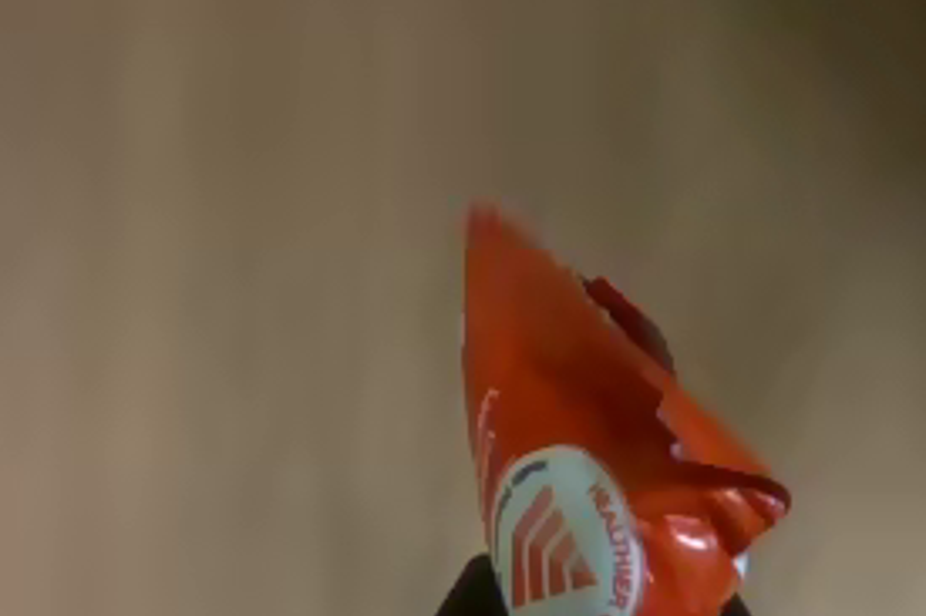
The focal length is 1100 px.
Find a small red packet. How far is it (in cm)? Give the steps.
Pixel: (634, 499)
Edge pixels: (487, 525), (755, 459)
Apparent size = √((755 − 487)² + (525 − 459)²) = 276 px
Real size ≈ 2.1 cm
Depth = focal length × real size / apparent size = 1100 × 2.1 / 276 = 8.4 cm
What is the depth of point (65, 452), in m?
0.18
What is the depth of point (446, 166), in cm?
16.8
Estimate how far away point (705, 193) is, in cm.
15.3
